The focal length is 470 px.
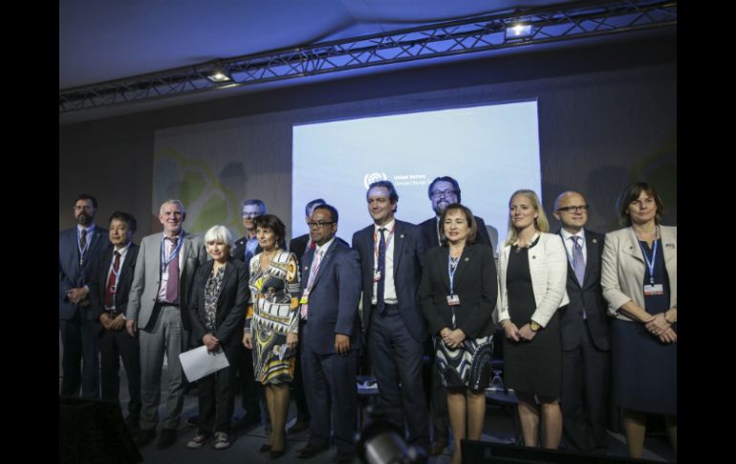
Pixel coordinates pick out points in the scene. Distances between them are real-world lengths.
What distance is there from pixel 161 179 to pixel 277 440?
481cm

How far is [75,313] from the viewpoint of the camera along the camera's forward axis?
4066 mm

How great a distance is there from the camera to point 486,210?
191 inches

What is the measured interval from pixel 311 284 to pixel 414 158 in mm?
2441

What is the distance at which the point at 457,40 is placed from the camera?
468 centimetres

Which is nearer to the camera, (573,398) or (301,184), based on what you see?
(573,398)

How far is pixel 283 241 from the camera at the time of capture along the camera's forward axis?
3.42 m

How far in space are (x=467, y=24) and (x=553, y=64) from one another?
1.16m

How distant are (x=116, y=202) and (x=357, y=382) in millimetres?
5342

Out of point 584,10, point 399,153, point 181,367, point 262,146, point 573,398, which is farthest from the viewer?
point 262,146

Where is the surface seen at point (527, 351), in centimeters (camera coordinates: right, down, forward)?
(91, 68, 270)

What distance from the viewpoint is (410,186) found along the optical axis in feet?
16.8

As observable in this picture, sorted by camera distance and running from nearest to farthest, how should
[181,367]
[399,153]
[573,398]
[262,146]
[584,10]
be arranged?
[573,398], [181,367], [584,10], [399,153], [262,146]

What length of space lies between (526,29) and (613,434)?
3473 mm

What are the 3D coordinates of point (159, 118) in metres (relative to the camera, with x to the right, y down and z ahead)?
(-3.04, -1.65, 6.89)

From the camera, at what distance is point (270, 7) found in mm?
4191

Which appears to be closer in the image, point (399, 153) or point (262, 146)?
point (399, 153)

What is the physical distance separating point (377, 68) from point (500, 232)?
2343 millimetres

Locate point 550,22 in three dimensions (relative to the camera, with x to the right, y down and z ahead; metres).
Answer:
(1.64, -1.89, 4.27)

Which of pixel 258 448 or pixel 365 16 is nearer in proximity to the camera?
pixel 258 448

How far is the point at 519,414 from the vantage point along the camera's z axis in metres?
2.82

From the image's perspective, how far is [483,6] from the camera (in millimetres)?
4230

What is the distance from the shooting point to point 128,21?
4438 millimetres
